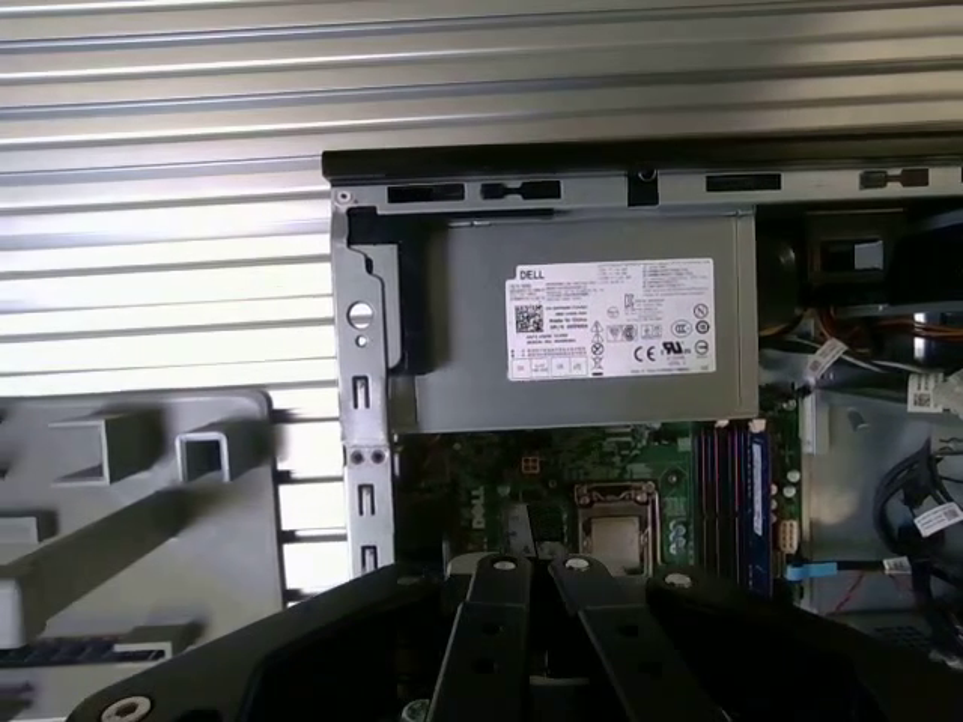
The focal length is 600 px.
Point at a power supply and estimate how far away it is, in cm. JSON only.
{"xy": [586, 322], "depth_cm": 22.1}
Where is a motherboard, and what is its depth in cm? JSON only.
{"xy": [497, 488], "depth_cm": 36.5}
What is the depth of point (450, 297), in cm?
22.0
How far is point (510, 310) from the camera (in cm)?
22.1
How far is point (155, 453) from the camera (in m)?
0.38
